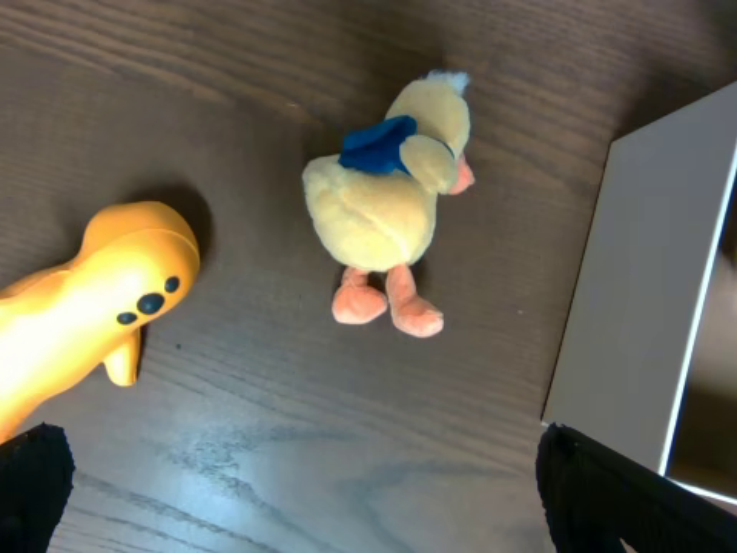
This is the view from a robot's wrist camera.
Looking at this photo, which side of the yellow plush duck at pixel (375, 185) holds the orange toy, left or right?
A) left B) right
A
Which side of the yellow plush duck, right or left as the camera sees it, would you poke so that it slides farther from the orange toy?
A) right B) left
B
